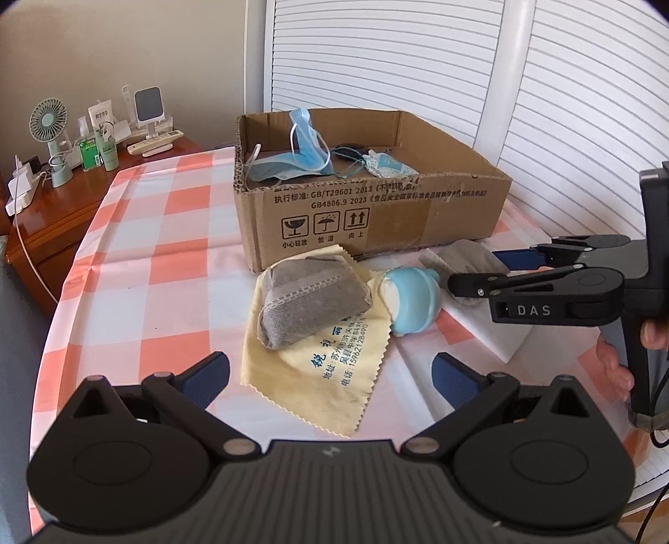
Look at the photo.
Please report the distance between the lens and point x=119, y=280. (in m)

About 0.237 meters

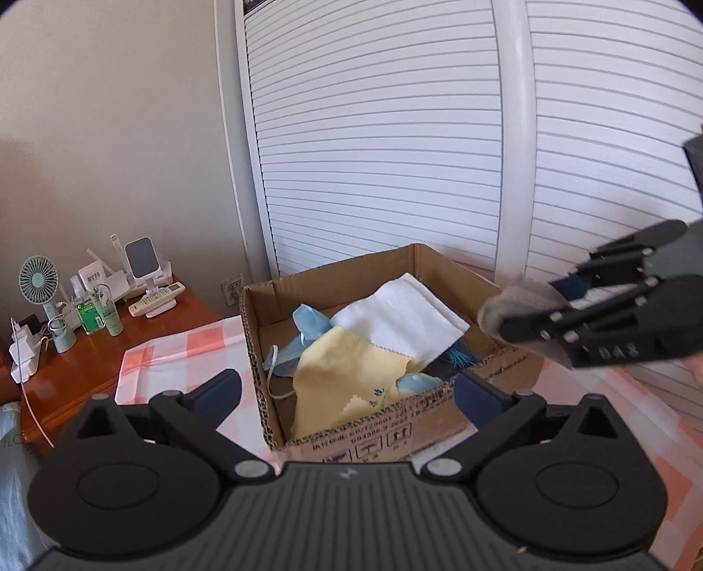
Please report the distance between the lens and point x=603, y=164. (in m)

About 0.298 meters

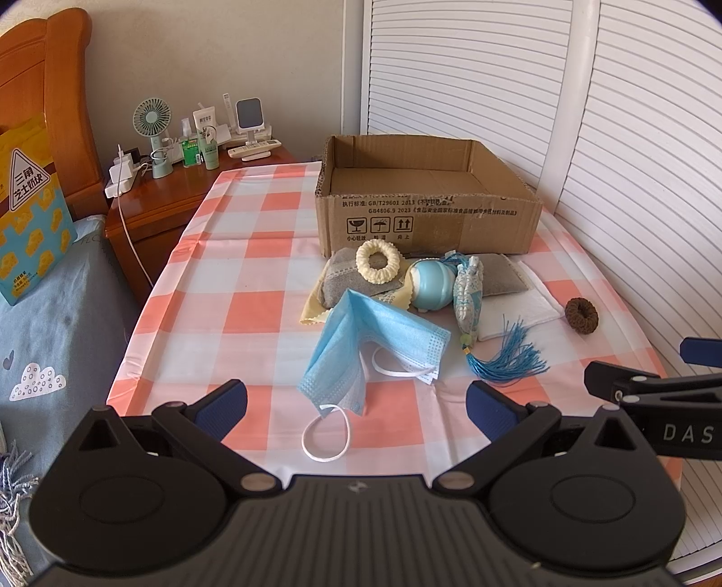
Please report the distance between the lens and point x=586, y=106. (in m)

About 0.370 meters

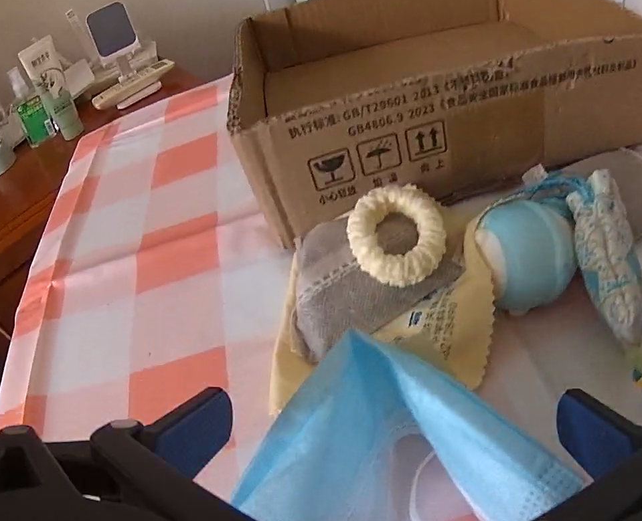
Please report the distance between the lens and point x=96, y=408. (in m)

About 0.230 meters

